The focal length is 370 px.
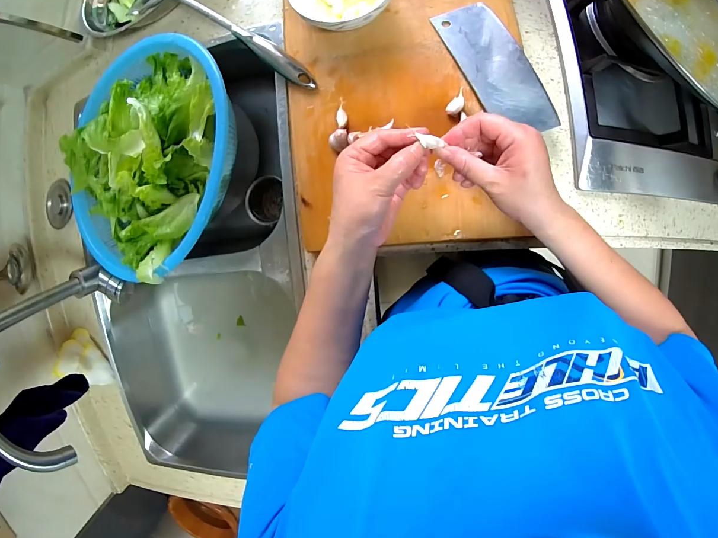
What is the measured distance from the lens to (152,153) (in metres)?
0.337

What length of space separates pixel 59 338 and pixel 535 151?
75.4 centimetres

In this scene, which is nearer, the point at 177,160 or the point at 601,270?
the point at 601,270

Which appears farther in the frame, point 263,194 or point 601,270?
point 263,194

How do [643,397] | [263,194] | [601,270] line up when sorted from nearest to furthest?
1. [643,397]
2. [601,270]
3. [263,194]

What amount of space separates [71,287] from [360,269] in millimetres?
405

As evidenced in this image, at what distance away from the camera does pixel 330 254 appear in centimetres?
31.8

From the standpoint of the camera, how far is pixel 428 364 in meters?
0.245

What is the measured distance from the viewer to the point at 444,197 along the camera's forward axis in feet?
1.265

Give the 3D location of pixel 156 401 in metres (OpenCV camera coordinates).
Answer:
(-0.399, 0.246, 0.598)

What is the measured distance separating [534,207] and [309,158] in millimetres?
246

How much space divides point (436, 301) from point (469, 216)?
0.105 metres

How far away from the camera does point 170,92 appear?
0.332 metres

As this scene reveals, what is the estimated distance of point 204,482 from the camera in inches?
21.82

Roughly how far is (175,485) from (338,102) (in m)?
0.720

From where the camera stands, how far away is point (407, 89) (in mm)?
366

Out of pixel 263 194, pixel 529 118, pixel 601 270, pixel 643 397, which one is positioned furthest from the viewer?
pixel 263 194

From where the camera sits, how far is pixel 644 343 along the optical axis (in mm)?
216

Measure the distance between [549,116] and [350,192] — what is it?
24.6cm

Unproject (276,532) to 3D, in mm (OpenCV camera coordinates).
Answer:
(-54, 161, 179)

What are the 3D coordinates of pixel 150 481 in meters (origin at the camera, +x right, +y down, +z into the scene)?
(-0.442, 0.421, 0.567)

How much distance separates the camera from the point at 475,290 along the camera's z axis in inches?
13.30
